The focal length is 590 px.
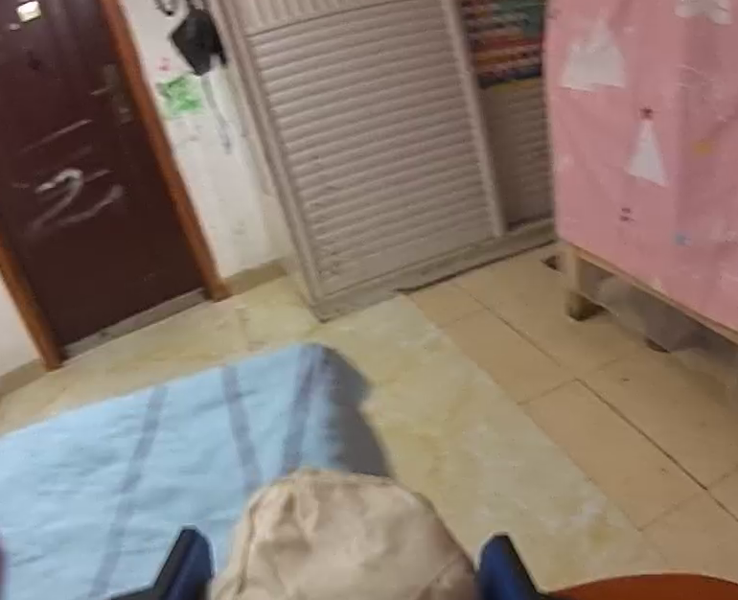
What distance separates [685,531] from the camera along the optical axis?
0.97 meters

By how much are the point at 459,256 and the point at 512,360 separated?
0.64 m

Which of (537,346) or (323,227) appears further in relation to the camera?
(323,227)

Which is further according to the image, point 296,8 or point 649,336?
point 296,8

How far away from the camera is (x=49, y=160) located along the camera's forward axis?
7.200 feet

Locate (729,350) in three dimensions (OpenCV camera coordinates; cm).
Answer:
(87.2, 8.5, 123.5)

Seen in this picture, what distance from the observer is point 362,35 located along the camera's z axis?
1811 mm

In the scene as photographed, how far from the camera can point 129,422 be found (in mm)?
334

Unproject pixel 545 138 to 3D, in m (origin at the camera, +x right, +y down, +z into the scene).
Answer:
(0.684, -0.648, 2.186)

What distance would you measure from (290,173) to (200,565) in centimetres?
187.2

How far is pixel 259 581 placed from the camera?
92 millimetres

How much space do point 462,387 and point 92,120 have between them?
6.002 ft

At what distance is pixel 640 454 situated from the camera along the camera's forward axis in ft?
3.90

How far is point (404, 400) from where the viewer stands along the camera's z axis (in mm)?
1584

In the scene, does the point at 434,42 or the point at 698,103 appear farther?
the point at 434,42

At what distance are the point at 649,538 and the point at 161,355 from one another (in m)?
1.86

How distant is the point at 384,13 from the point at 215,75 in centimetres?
63.3

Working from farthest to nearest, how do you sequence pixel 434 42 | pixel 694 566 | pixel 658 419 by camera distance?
pixel 434 42
pixel 658 419
pixel 694 566

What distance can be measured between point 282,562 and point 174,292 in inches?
102.68

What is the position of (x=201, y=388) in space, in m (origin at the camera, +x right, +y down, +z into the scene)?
(-0.103, 0.053, 0.351)

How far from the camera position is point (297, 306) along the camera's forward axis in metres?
2.31

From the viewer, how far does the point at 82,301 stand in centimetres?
242.5

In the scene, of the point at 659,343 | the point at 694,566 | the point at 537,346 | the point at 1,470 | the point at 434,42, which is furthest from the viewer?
the point at 434,42
